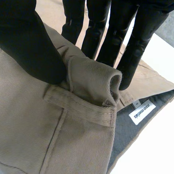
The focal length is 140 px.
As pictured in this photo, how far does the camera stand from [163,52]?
1.814ft

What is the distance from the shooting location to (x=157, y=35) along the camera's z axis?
25.33 inches

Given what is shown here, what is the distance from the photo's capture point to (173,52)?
1.927 feet

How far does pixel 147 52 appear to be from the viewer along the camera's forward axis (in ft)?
1.664

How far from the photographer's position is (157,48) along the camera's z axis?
21.87 inches

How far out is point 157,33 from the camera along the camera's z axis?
642 mm

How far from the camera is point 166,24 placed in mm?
611

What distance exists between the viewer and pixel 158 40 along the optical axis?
23.50 inches

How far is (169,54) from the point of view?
559 millimetres
